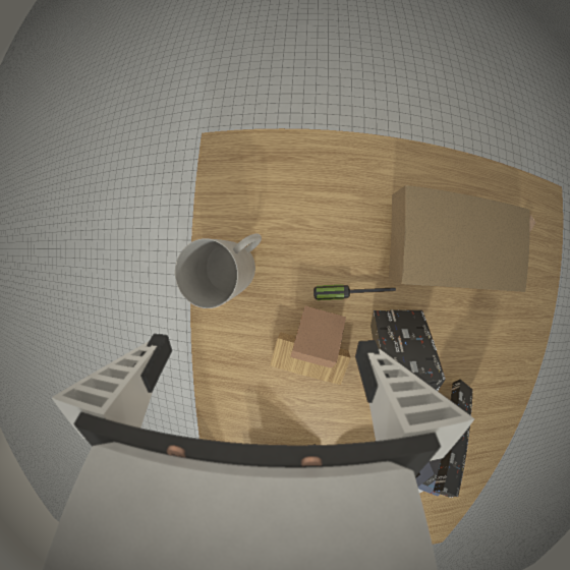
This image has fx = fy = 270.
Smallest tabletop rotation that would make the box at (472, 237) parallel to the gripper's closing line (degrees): 1
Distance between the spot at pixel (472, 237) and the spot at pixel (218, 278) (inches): 16
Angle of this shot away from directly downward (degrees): 11
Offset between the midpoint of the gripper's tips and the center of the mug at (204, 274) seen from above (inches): 5
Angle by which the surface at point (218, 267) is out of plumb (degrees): 90
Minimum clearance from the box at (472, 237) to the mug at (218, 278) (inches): 8
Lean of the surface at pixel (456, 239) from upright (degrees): 90
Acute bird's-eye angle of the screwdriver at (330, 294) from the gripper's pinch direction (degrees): 5
